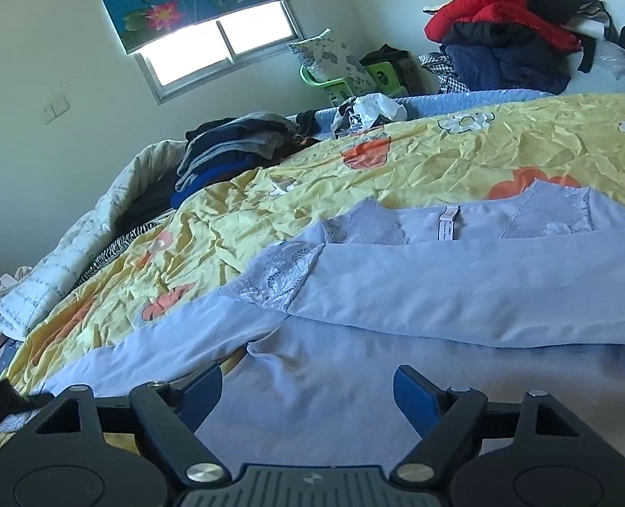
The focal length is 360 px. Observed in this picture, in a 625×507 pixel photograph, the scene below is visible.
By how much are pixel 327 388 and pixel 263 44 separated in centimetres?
239.9

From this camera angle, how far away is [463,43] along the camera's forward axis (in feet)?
3.985

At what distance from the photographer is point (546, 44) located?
1007mm

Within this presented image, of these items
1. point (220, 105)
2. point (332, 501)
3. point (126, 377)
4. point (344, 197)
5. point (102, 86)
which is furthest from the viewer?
point (220, 105)

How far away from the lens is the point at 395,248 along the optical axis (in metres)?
0.304

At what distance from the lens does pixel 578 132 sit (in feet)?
1.203

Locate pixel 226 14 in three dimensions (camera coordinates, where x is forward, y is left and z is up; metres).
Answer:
(1.845, 0.536, 1.525)

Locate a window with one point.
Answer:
[219,44]

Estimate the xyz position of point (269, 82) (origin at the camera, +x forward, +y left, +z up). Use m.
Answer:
(2.125, 0.273, 1.111)

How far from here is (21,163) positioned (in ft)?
4.758

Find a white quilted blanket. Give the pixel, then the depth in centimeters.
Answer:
[75, 261], 79.9 centimeters

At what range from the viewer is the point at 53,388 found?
33.7 cm

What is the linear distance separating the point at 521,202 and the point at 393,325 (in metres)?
0.177

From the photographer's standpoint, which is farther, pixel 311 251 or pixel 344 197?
pixel 344 197

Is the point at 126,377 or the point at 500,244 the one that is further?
the point at 126,377

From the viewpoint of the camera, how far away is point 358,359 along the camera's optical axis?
0.219m

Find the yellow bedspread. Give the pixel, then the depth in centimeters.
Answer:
(484,169), 34.5 centimeters

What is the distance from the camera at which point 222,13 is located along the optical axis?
1.831 meters

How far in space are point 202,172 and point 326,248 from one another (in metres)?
0.508

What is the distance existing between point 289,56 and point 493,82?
1461 millimetres
